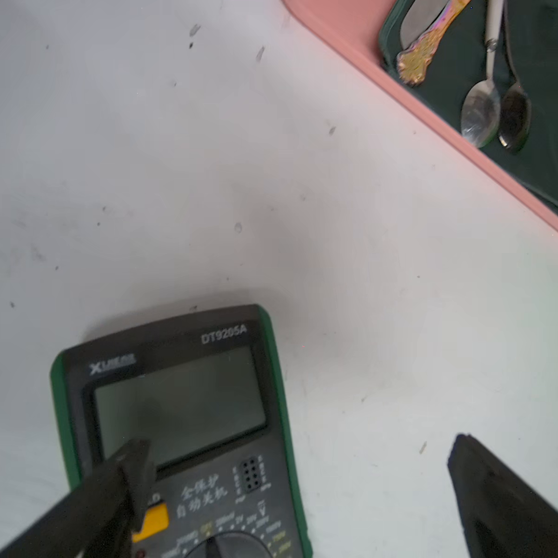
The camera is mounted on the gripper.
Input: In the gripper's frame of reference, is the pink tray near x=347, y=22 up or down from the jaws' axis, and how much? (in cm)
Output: Up by 13.8cm
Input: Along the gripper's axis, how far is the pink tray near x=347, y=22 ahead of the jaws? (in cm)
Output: 21.7cm
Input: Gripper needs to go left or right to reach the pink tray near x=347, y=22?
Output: Right
